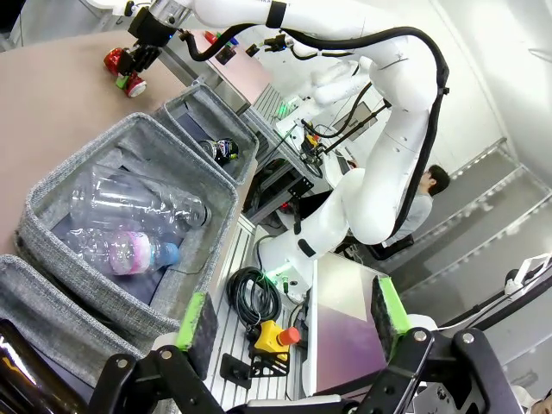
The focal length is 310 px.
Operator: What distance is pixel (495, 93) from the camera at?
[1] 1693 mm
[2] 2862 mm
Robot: 2
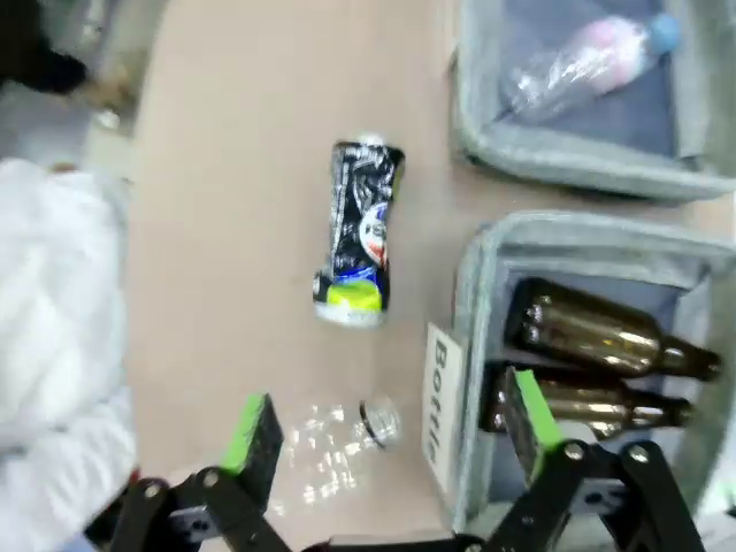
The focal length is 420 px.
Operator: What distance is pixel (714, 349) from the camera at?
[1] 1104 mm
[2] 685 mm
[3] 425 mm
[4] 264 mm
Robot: 4
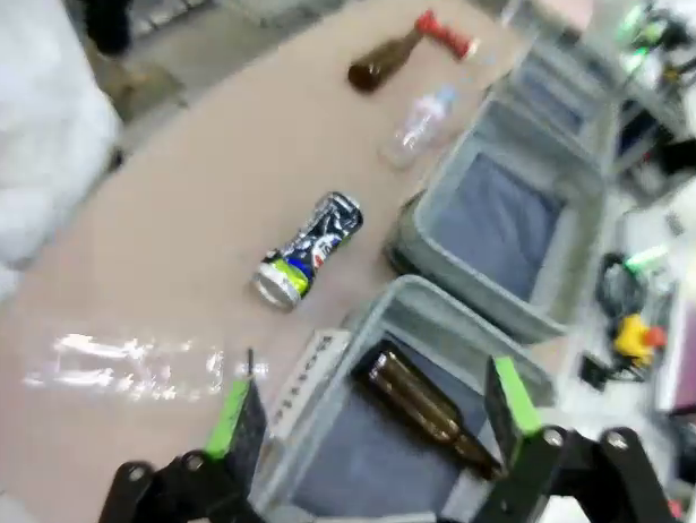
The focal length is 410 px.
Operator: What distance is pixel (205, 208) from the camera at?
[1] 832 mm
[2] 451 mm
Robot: 2
